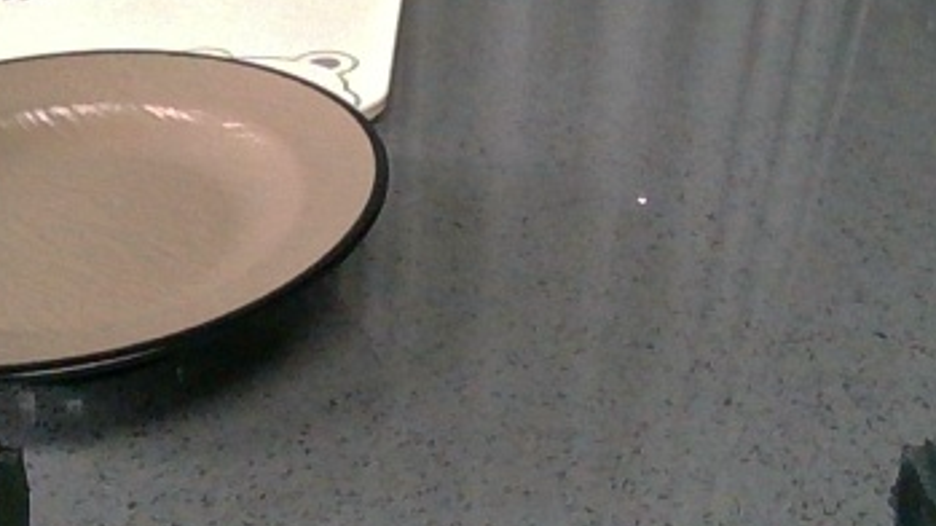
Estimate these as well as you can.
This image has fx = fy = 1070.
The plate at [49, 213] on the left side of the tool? yes
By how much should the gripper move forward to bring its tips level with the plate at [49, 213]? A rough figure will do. approximately 27 cm
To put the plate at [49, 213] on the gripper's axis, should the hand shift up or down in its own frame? down
